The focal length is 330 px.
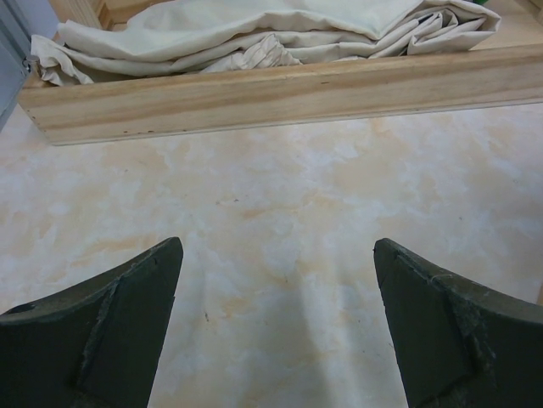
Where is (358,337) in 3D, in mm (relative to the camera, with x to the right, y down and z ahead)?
(49, 79, 196)

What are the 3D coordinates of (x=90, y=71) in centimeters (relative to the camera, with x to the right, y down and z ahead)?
(-16.0, -11.4, 28.3)

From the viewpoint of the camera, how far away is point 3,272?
232mm

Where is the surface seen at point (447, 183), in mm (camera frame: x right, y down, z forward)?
(136, -17, 261)

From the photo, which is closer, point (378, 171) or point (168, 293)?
point (168, 293)

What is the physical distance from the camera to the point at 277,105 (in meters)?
0.29

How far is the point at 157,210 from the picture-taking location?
0.846ft

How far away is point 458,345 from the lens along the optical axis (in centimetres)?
8.0

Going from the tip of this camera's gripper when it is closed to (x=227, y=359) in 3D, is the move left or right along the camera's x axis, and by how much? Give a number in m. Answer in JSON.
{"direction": "left", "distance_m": 0.029}

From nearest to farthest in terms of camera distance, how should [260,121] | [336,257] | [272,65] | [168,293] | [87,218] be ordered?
[168,293] → [336,257] → [87,218] → [272,65] → [260,121]

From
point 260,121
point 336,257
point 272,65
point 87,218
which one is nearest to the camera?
point 336,257

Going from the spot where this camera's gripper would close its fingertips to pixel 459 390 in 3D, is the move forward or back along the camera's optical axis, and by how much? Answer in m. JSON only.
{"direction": "back", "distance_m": 0.069}

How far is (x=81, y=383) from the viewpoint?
0.07 meters

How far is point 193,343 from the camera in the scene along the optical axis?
0.649 ft

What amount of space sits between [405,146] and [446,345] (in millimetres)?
230

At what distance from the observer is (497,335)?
6.5 centimetres

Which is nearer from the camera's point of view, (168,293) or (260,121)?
(168,293)

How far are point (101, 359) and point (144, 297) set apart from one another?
2.8 centimetres

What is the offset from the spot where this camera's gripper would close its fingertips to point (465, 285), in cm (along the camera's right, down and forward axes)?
(5.2, 0.3, -5.8)

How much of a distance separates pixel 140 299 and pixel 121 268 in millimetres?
12

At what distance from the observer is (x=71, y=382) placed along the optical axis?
72mm

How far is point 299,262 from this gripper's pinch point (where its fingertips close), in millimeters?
81

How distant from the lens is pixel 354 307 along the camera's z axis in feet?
0.68

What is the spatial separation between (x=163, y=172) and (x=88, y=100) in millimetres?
86

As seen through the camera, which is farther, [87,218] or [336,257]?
[87,218]

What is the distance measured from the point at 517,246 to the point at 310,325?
0.15 metres
